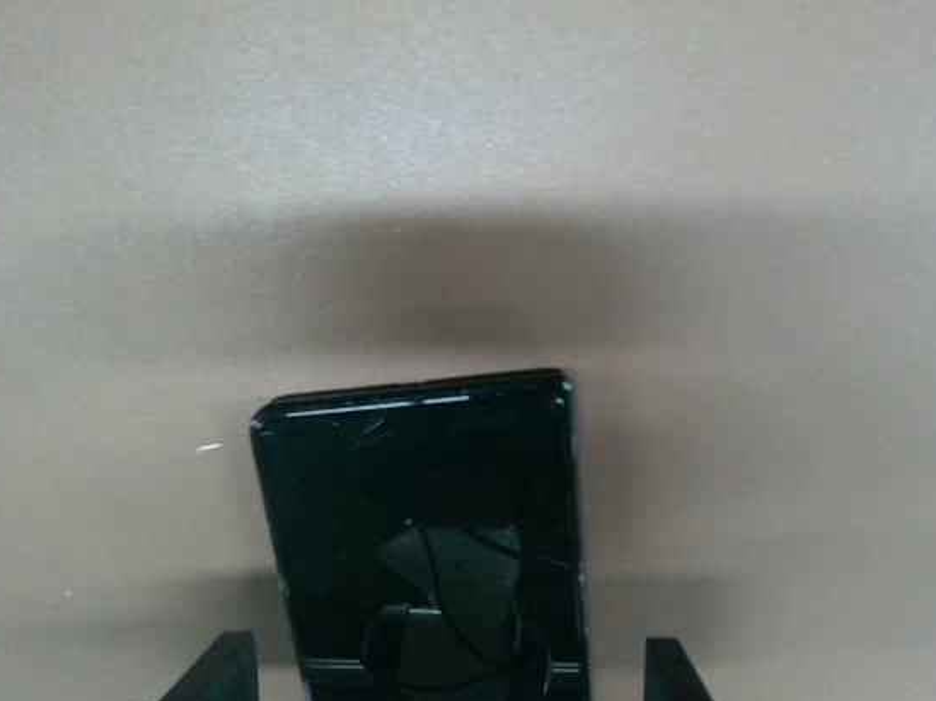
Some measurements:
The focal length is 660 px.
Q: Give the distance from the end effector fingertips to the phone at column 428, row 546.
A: 3 centimetres
